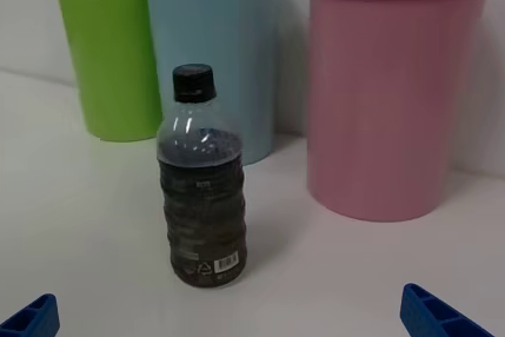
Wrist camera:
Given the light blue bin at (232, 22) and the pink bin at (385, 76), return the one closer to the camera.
the pink bin
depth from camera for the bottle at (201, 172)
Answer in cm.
34.5 cm
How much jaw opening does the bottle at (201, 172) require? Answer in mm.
65 mm
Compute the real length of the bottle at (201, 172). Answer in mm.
185 mm
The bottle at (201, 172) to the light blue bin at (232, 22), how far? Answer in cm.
23.4 cm
